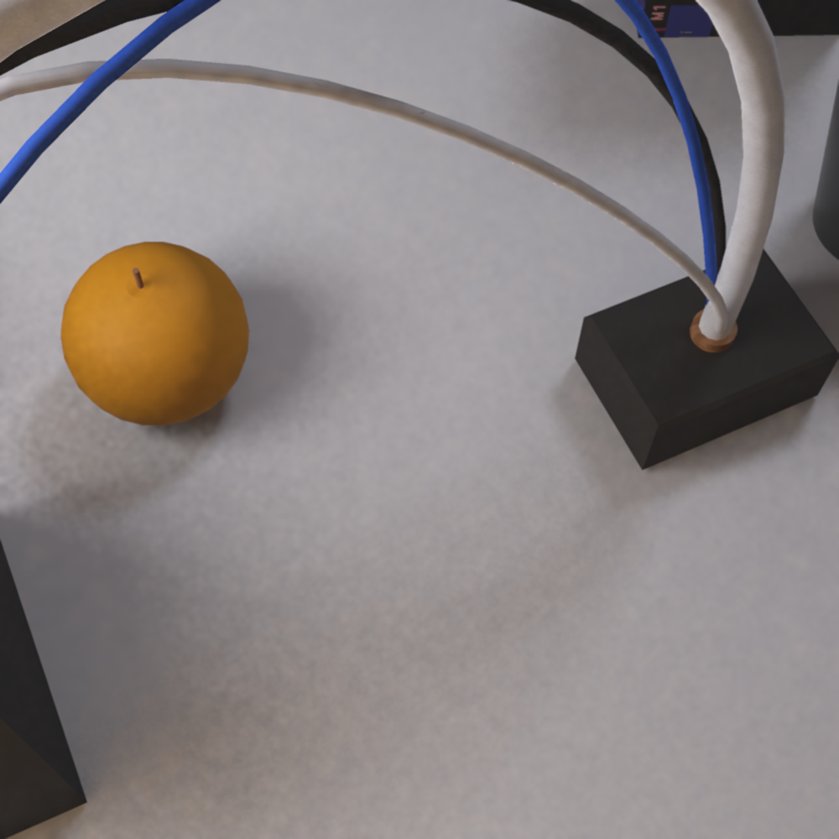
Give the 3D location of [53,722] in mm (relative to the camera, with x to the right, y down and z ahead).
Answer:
(-129, 107, 451)

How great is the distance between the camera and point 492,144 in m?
0.361

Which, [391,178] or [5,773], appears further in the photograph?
[391,178]

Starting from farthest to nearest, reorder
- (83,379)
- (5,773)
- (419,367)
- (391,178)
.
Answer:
(391,178) → (419,367) → (83,379) → (5,773)

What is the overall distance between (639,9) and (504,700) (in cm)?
25.1

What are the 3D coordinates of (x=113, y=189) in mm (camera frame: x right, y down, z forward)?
(-141, -106, 589)

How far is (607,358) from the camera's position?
509 millimetres

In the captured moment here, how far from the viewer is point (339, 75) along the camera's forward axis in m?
0.623

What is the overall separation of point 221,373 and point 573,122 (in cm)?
22.6

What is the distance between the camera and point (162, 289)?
482mm

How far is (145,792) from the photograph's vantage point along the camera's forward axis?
1.508 feet

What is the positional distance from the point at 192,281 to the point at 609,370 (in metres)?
0.168

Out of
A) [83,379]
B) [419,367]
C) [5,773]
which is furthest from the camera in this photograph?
[419,367]

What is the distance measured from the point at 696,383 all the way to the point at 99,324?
0.755ft

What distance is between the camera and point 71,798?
0.444m

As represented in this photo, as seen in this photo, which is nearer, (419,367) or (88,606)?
(88,606)

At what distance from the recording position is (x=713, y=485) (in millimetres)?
519

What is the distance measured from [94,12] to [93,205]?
32.5 cm

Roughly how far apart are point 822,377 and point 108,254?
29.0 cm

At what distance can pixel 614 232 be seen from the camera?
0.579 meters

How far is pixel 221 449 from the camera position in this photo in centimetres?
52.6

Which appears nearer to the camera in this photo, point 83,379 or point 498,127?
point 83,379

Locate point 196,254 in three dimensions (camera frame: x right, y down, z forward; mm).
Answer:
(-87, -65, 503)
